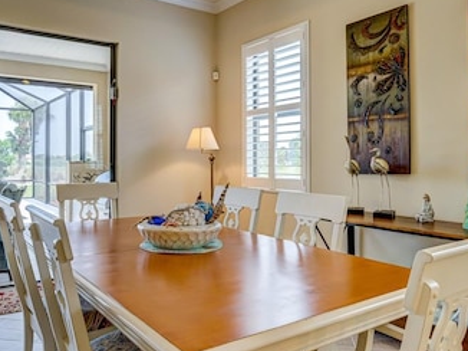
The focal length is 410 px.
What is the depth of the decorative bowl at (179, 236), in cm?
174.7
